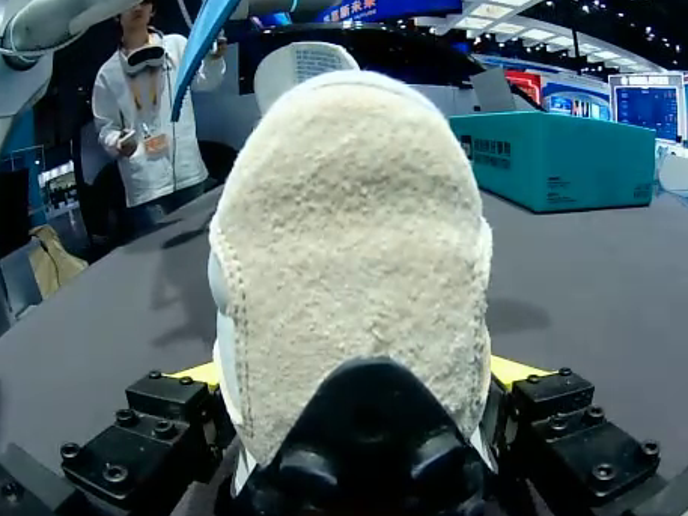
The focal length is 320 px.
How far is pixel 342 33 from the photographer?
220.0cm

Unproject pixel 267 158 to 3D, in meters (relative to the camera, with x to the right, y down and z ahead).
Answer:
(-0.017, -0.022, 0.067)

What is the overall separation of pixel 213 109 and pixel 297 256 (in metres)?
2.779

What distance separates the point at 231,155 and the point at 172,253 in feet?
7.655

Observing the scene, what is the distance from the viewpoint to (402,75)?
2.341 meters

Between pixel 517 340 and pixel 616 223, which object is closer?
pixel 517 340

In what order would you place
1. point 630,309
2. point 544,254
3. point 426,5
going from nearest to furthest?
point 630,309 → point 544,254 → point 426,5

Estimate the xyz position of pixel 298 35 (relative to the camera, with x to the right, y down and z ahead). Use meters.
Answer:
(-0.407, -1.861, 2.196)

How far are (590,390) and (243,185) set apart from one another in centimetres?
10.5

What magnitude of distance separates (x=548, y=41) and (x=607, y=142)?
7.344 metres

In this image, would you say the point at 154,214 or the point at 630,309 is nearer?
the point at 630,309

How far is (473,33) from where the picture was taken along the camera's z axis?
483.1 centimetres

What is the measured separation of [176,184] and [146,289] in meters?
0.980

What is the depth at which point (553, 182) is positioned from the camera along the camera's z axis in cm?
35.8

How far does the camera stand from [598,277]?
20.3cm

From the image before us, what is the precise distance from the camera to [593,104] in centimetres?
473.0

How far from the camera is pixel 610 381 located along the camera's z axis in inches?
4.30

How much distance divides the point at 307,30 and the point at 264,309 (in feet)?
9.368

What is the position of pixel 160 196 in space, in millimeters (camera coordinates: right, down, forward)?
(-693, -223, 1044)

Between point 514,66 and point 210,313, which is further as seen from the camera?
point 514,66

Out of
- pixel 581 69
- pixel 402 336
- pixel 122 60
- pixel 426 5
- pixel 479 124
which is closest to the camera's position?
pixel 402 336

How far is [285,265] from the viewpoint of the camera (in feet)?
0.222

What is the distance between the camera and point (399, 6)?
391.6 centimetres
